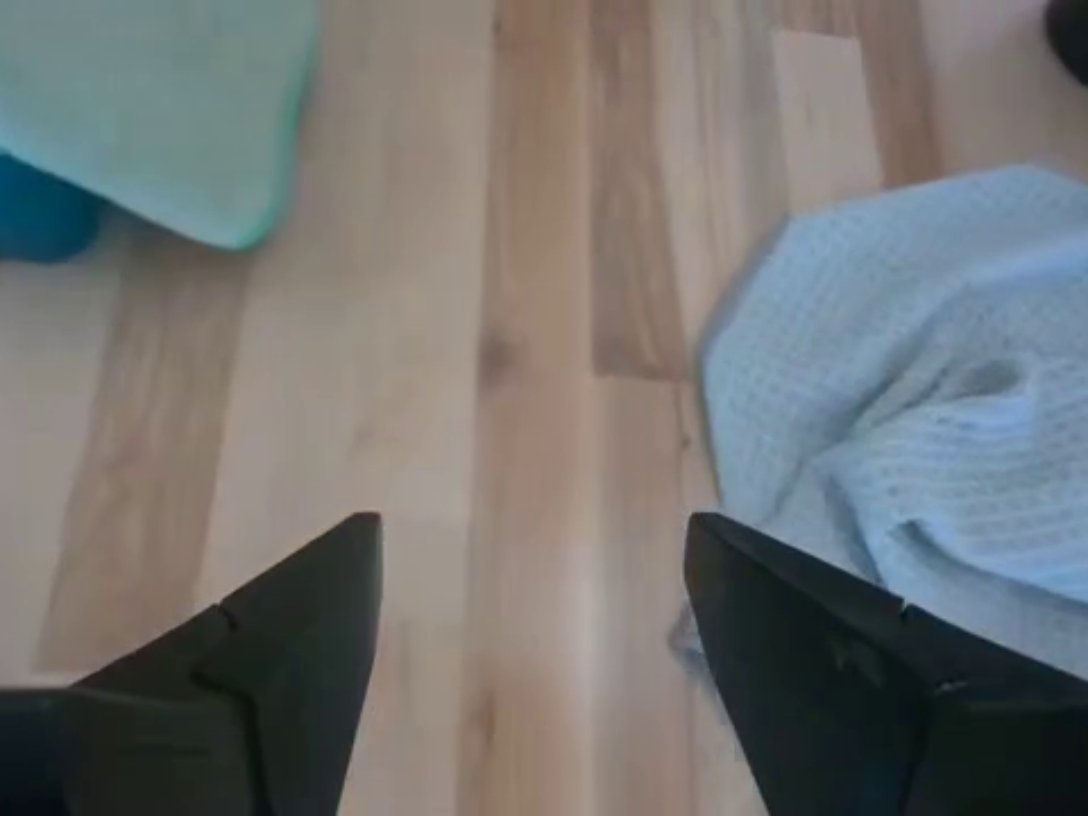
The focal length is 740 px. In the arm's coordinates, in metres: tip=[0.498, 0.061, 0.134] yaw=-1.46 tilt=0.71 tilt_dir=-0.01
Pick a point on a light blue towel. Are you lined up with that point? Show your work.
Light blue towel: at (948, 352)
Going straight down, the gripper lands at: (451, 614)
Error right in the image ≈ 0.193 m
Error up in the image ≈ 0.100 m
Image right, in the arm's axes = (cos(yaw), sin(yaw)) = (cos(-1.46), sin(-1.46)) = (0.111, -0.994)
Image up, in the arm's axes = (-sin(yaw), cos(yaw)) = (0.994, 0.111)
Move = error right × image right + error up × image up = 0.193 × (0.111, -0.994) + 0.100 × (0.994, 0.111) = (0.121, -0.181) m
New position = tip + move = (0.498, 0.061) + (0.121, -0.181) = (0.619, -0.120) m
Length of the move = √(0.121² + (-0.181)²) = 0.218 m
Lined up (within 0.02 m)? 0.218 ≥ 0.02, so no
